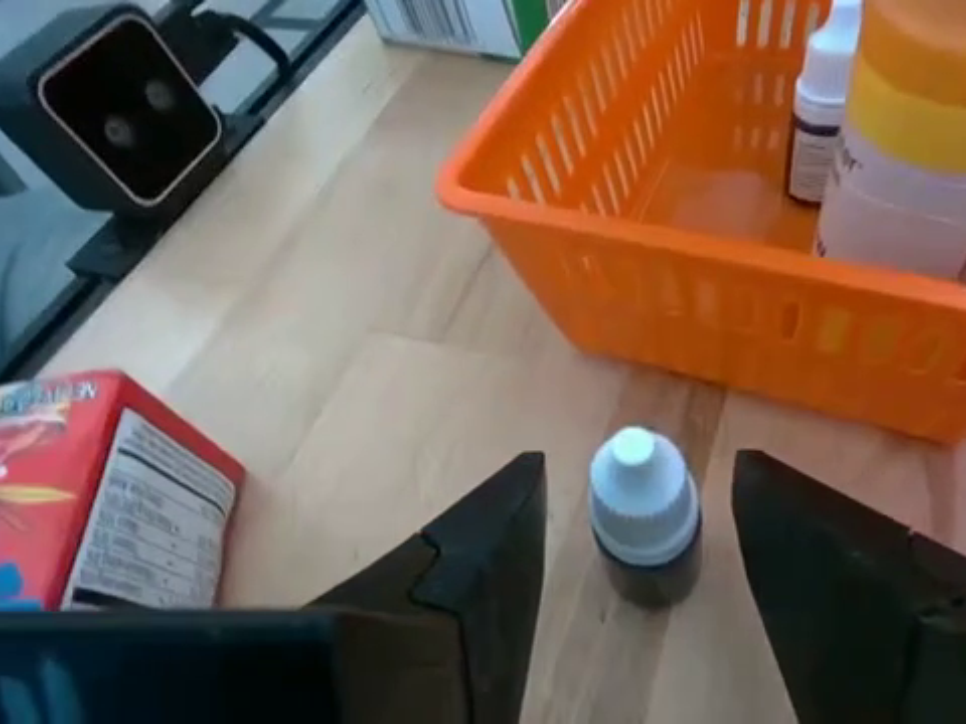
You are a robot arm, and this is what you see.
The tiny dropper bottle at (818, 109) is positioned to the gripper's right.
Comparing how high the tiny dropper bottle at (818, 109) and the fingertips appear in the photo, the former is higher.
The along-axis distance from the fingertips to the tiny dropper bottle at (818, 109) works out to 2.7 inches.
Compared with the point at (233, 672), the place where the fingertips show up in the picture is higher.
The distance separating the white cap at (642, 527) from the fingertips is 0.6 inches.
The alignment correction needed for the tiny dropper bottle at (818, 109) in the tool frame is 1.8 inches right and 2.3 inches up.
